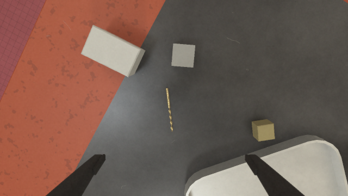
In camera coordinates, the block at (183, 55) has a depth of 0.245 m.
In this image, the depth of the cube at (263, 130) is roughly 0.267 m.
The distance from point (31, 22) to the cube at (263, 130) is 1.303 m.
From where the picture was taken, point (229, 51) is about 0.269 m away.
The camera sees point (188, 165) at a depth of 0.296 m.
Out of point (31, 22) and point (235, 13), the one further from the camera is point (31, 22).
